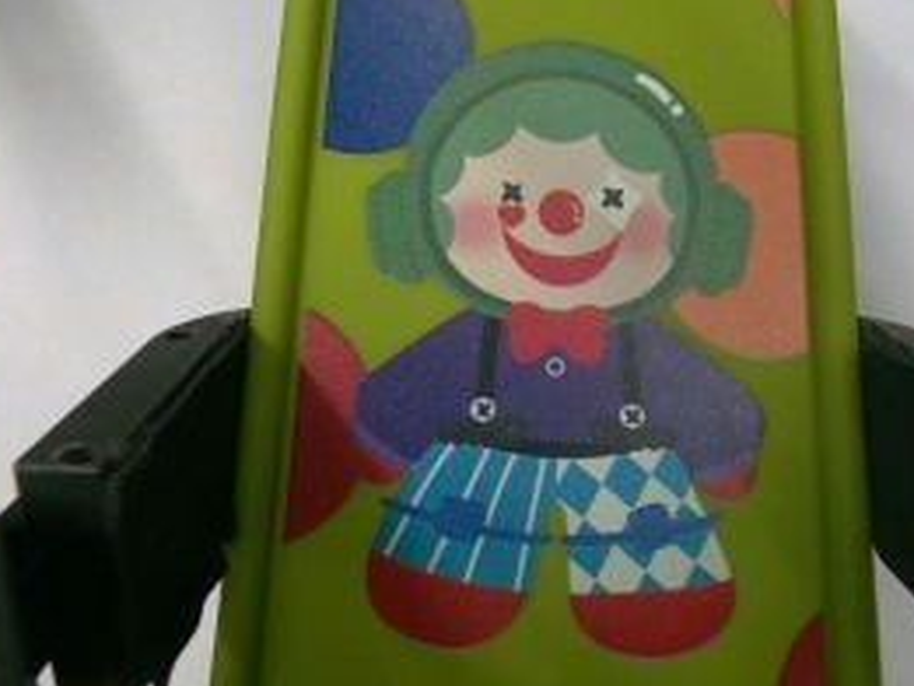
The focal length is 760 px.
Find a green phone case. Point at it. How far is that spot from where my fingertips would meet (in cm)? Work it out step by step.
Where the fingertips would meet: at (529, 356), depth ≈ 11.2 cm
Green phone case: at (551, 313), depth ≈ 8.4 cm
Ahead = object depth - fingertip depth = 8.4 - 11.2 = -2.8 cm
Right of the fingertips ≈ 0.0 cm
Down from the fingertips ≈ -0.7 cm
Distance = sqrt(ahead^2 + right^2 + down^2) = sqrt((-2.8)^2 + 0.0^2 + (-0.7)^2) = 2.9 cm
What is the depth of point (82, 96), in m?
0.18
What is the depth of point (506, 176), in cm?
8.8
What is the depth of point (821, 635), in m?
0.08
